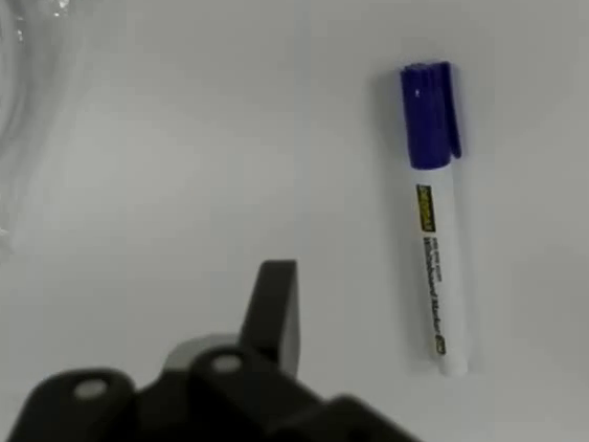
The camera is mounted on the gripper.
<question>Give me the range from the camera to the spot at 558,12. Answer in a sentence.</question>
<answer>Relative to the camera, the spot at 558,12 sits at a depth of 26.8 cm.</answer>
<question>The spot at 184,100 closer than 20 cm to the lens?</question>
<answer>no</answer>
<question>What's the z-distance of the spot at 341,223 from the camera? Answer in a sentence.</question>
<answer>The distance from the camera to the spot at 341,223 is 31.4 cm.</answer>
